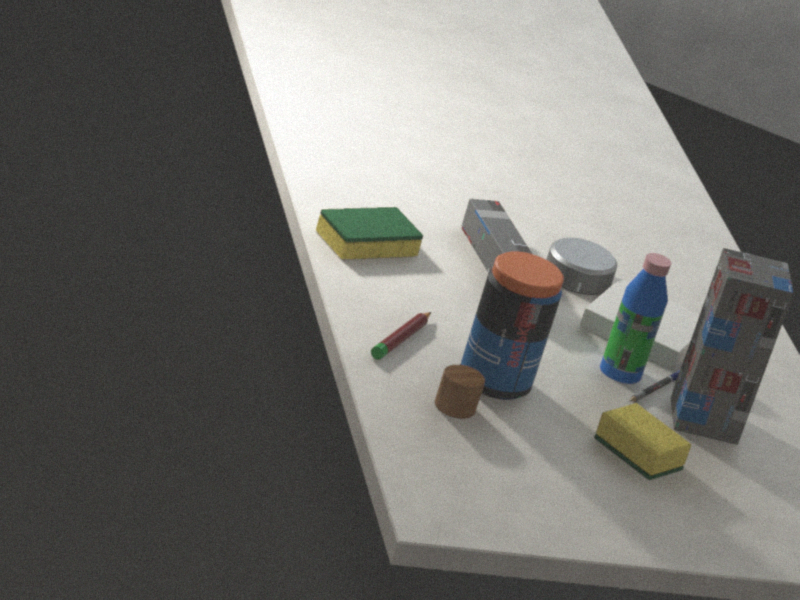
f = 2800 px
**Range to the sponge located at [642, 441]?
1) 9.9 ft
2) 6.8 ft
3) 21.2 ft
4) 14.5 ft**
1)

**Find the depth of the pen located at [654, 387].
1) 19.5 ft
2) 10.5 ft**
2)

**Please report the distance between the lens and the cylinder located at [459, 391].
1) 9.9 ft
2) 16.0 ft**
1)

